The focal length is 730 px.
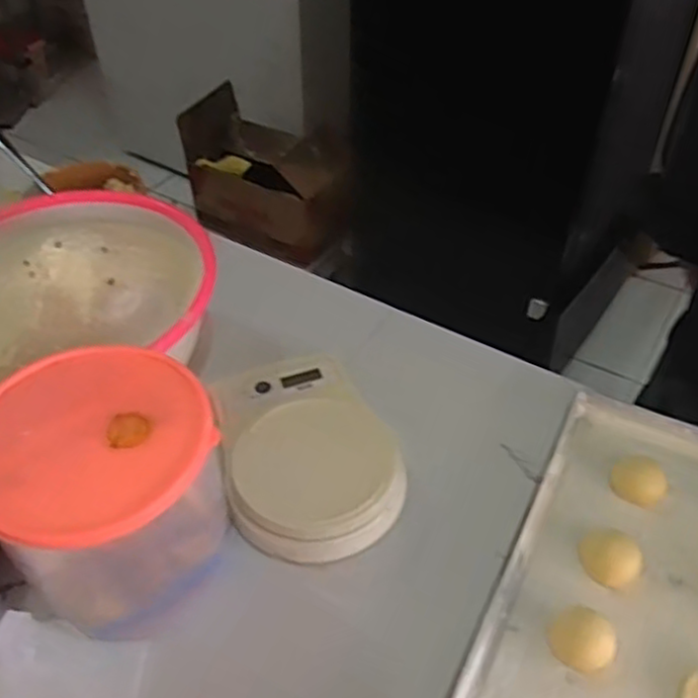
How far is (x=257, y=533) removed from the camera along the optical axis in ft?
1.787

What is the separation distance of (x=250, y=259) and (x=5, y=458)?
12.25 inches

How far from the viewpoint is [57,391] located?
47.2 centimetres

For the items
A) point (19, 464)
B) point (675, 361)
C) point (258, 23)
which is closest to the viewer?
point (19, 464)

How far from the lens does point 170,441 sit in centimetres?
45.1

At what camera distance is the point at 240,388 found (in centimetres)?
63.7

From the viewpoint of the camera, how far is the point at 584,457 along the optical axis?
0.597 meters

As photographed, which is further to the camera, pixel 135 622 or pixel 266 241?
pixel 266 241

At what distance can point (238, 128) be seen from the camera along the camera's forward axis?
1.886m

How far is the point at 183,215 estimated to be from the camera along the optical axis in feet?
2.234

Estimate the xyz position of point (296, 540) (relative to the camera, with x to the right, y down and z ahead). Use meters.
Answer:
(-0.039, 0.142, 0.543)

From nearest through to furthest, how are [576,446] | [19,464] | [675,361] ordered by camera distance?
[19,464] → [576,446] → [675,361]

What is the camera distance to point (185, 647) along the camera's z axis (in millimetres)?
501

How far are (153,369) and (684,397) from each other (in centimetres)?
52.8

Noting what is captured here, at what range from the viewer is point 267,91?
5.974 ft

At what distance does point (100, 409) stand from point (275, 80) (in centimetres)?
150.1

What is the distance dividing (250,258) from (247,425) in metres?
0.177

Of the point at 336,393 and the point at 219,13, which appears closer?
the point at 336,393

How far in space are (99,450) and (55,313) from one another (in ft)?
0.648

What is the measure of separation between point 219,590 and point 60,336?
9.47 inches

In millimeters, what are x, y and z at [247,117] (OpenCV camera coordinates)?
(-259, -589, 1865)

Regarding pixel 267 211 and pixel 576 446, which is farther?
pixel 267 211

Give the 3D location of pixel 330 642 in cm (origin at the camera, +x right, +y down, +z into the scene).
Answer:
(-1.3, 21.0, 52.3)
